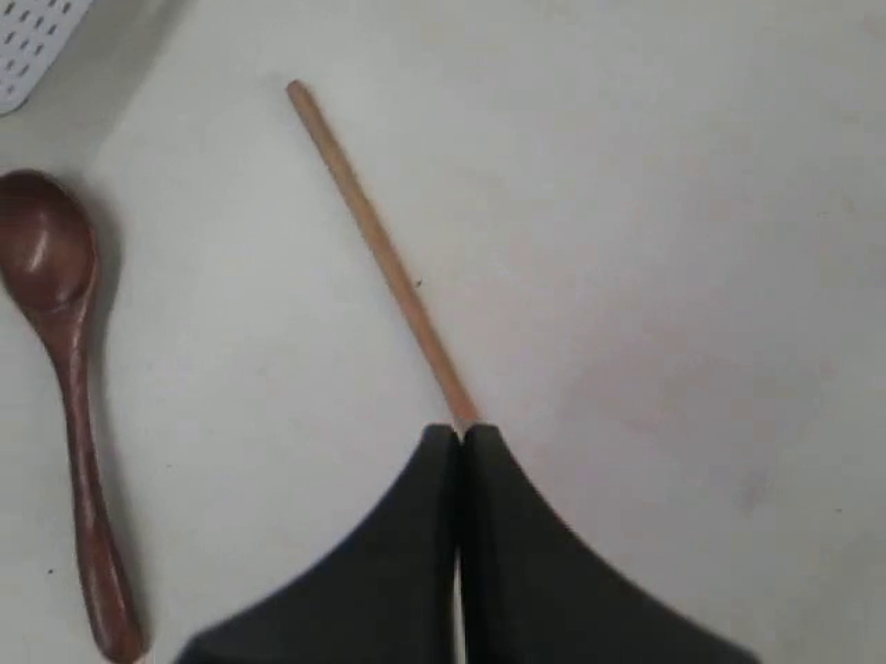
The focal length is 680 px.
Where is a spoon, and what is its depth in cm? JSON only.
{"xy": [47, 235], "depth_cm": 23.1}
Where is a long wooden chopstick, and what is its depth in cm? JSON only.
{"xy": [299, 97], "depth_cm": 24.2}
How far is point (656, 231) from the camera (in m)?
0.243
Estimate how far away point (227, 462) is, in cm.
25.2
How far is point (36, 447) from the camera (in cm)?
25.3
